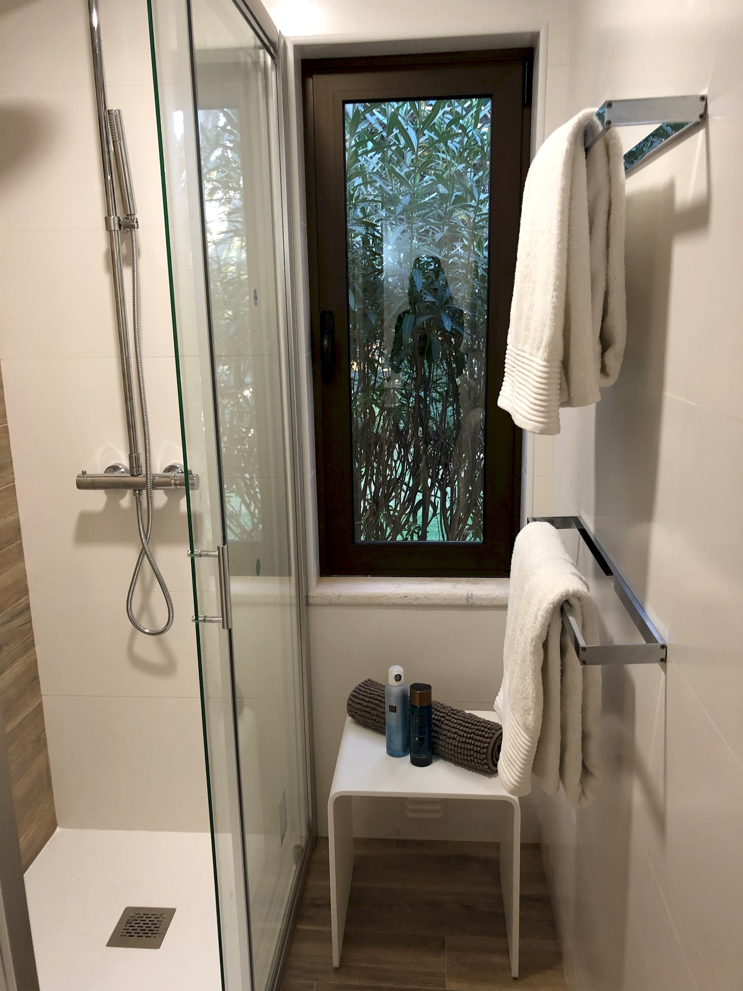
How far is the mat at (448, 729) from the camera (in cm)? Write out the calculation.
Opposite edges: (349, 694), (500, 755)
Actual span ≈ 36.7 cm
Span in pixels = √((500 - 349)² + (755 - 694)²) = 163 px
Focal length ≈ 800 px
Distance = focal length · actual span / span in pixels = 800 · 36.7 / 163 = 180.1 cm
